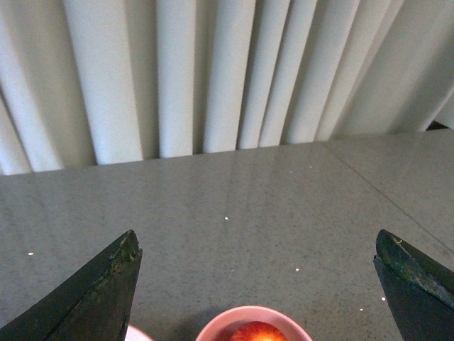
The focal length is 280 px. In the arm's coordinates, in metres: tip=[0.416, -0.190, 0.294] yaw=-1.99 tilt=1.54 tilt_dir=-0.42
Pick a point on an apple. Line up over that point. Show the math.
Apple: pixel (256, 330)
Where the gripper would land: below the image
Offset right in the image ≈ 0.050 m
Offset up in the image ≈ 0.081 m
Image right, in the arm's axes = (cos(yaw), sin(yaw)) = (cos(-1.99), sin(-1.99)) = (-0.407, -0.913)
Image up, in the arm's axes = (-sin(yaw), cos(yaw)) = (0.913, -0.407)
Move = offset right × image right + offset up × image up = 0.050 × (-0.407, -0.913) + 0.081 × (0.913, -0.407) = (0.054, -0.079) m
New position = tip + move = (0.416, -0.190) + (0.054, -0.079) = (0.470, -0.269) m
Distance to move = √(0.054² + (-0.079)²) = 0.096 m
Lined up before moving (within 0.02 m)? 0.096 ≥ 0.02, so no
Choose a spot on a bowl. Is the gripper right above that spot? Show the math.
Bowl: pixel (225, 323)
Where the gripper would land: below the image
Offset right in the image ≈ 0.021 m
Offset up in the image ≈ 0.095 m
Image right, in the arm's axes = (cos(yaw), sin(yaw)) = (cos(-1.99), sin(-1.99)) = (-0.407, -0.913)
Image up, in the arm's axes = (-sin(yaw), cos(yaw)) = (0.913, -0.407)
Move = offset right × image right + offset up × image up = 0.021 × (-0.407, -0.913) + 0.095 × (0.913, -0.407) = (0.078, -0.058) m
New position = tip + move = (0.416, -0.190) + (0.078, -0.058) = (0.494, -0.248) m
Distance to move = √(0.078² + (-0.058)²) = 0.097 m
Lined up (within 0.02 m)? 0.097 ≥ 0.02, so no
